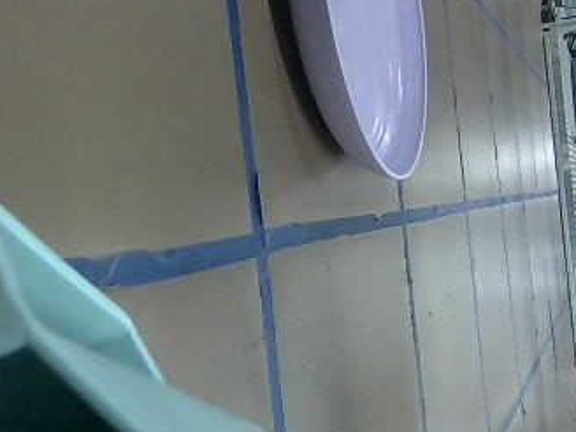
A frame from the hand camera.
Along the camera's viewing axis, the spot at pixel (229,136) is 12.7 in out.
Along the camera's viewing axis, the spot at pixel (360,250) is 18.5 in out.
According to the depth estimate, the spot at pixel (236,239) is 12.5 in from the camera.
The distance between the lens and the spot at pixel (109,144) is 9.6 in.
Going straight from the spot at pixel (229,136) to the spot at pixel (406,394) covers 10.7 in.
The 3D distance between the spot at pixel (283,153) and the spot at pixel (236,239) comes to 2.7 in.
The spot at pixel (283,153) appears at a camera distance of 14.6 in.
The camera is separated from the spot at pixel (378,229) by 19.9 in.
